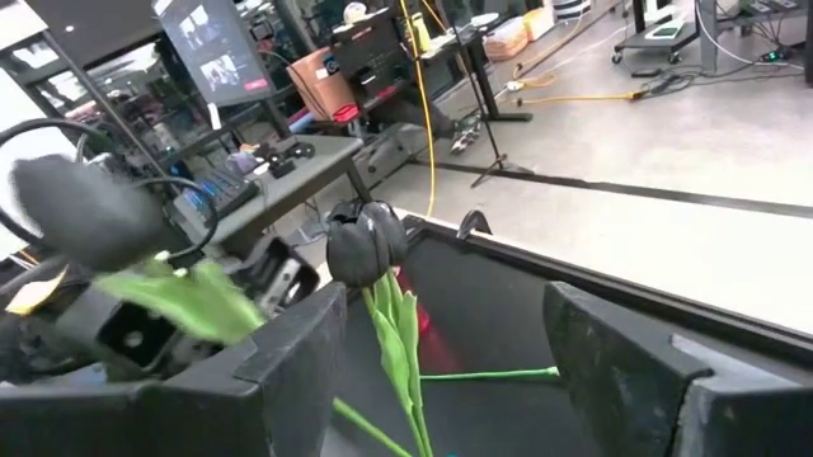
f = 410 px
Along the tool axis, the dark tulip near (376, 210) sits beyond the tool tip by fifteen centimetres.
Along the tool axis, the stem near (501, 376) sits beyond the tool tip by thirty-two centimetres.
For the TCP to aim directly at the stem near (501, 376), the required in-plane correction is ten centimetres right and thirty centimetres down.
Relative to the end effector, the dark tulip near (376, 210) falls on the left.
